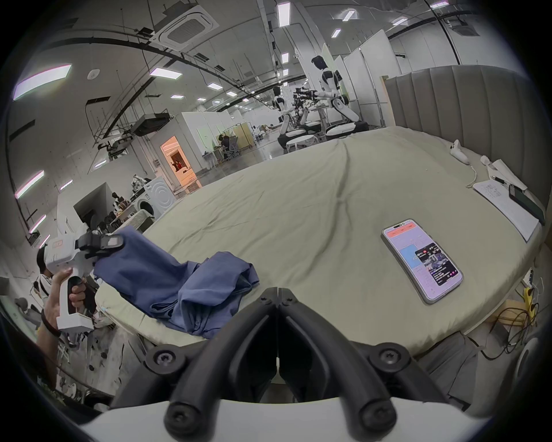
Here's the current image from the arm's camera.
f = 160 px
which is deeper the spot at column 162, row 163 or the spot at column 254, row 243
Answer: the spot at column 162, row 163
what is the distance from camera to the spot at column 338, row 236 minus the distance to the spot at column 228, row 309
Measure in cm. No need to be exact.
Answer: 5 cm
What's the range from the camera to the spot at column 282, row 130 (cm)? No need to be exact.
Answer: 362 cm
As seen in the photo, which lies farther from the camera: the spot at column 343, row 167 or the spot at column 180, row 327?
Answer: the spot at column 343, row 167
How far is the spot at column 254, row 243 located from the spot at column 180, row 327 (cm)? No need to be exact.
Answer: 24 cm
